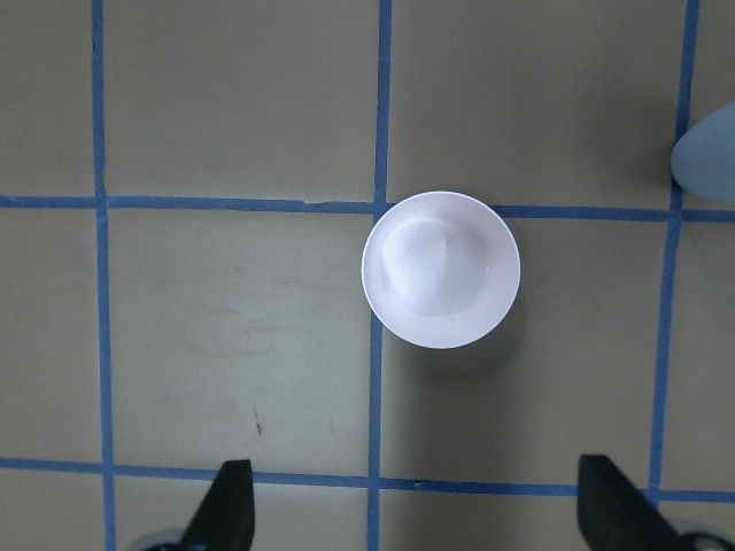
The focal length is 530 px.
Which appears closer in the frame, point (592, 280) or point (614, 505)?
point (614, 505)

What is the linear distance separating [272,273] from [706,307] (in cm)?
36.4

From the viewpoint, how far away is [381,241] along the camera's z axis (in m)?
0.432

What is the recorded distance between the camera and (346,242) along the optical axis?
1.484ft

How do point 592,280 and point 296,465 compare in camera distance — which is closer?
point 592,280

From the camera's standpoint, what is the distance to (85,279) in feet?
1.534

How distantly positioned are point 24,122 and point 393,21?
1.075 feet

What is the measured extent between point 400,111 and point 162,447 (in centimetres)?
36.1

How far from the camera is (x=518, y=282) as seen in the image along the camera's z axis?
421 mm

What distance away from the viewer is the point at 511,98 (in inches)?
17.02

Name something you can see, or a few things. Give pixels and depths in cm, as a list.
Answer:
- pink bowl (440, 268): 44.6 cm

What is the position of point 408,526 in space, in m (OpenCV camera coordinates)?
(0.032, 0.224, 0.472)

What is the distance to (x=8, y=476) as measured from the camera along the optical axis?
48.9 cm

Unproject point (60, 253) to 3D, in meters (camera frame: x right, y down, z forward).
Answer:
(-0.275, -0.019, 0.466)

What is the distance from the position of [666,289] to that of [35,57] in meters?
0.568

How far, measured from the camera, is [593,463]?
13.8 centimetres

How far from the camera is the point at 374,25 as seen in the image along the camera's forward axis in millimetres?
433

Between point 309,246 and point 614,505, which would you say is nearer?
point 614,505
